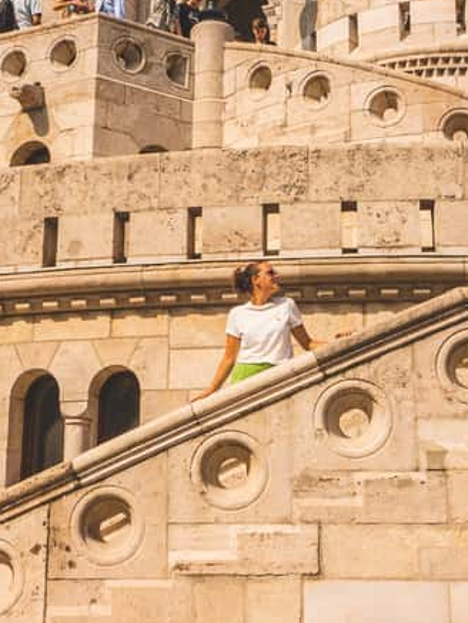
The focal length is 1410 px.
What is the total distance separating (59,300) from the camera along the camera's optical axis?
39.7ft

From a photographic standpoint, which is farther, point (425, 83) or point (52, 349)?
point (425, 83)

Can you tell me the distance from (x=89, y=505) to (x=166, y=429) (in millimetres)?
635

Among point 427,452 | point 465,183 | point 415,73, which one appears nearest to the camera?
point 427,452

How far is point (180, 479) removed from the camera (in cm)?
837

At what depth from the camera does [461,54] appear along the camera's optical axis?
20.1m

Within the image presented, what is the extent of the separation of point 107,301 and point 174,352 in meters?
0.73

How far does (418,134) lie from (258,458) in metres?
9.32

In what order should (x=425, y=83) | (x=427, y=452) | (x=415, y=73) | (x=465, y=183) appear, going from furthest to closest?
(x=415, y=73), (x=425, y=83), (x=465, y=183), (x=427, y=452)

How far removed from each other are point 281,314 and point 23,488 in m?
1.89

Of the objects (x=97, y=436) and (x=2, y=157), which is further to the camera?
(x=2, y=157)

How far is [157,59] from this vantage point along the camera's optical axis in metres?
17.3

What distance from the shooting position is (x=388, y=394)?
8289 millimetres

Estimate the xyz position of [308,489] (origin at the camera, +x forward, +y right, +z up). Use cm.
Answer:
(824, 43, -101)

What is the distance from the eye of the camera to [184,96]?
57.8ft

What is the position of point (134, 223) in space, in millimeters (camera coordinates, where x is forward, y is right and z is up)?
(12077, -848, 756)

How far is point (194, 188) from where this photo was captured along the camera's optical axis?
11951mm

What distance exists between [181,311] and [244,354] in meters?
3.01

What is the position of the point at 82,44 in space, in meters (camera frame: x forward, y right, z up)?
(16.68, -1.82, 3.18)

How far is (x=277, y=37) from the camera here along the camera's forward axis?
26019 millimetres

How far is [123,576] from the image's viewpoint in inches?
327

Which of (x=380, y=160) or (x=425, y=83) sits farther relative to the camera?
(x=425, y=83)

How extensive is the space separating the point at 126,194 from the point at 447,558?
5198 mm
